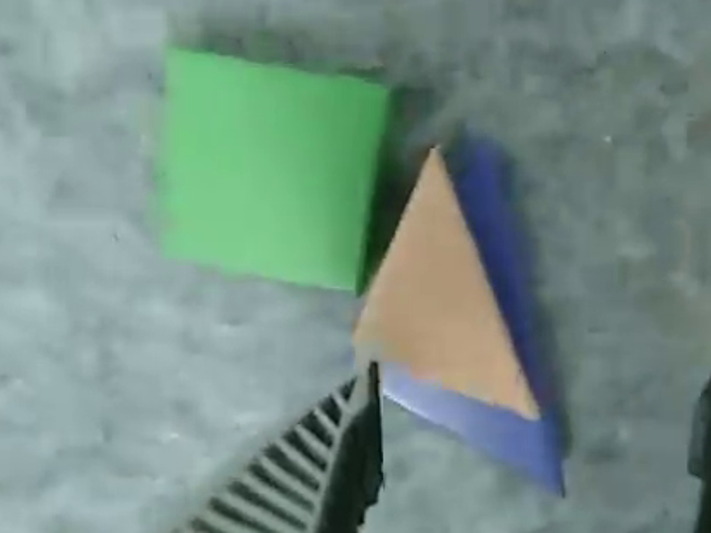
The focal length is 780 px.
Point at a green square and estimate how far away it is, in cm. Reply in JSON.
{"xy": [268, 164], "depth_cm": 13.5}
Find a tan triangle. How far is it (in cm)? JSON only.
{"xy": [428, 319], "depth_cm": 13.4}
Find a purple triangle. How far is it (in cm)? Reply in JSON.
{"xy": [513, 440], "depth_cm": 14.7}
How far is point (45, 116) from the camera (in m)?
0.141
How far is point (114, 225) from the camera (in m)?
0.144
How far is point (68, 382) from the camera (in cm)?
15.1
